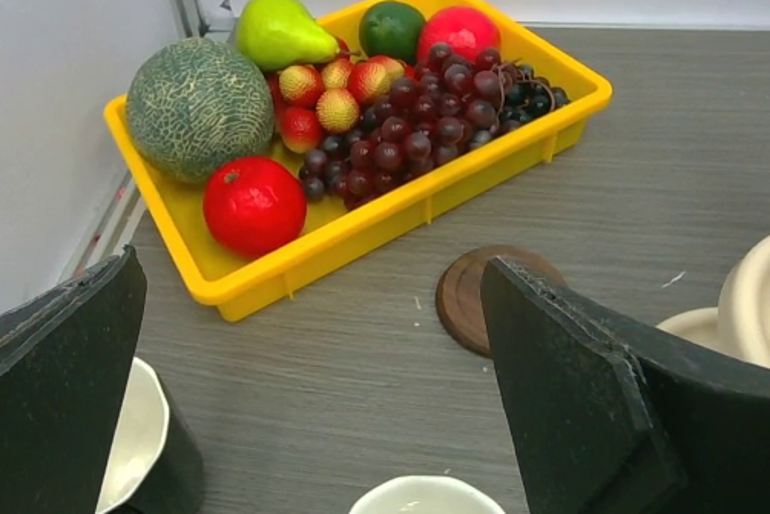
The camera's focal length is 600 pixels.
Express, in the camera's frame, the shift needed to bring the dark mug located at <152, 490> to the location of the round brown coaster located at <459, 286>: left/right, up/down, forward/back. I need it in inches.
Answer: right: 6.9 / up: 3.0 / forward: 5.9
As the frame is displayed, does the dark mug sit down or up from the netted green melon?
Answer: down
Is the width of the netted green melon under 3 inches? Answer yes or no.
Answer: No
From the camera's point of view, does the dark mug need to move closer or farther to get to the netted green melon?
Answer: farther
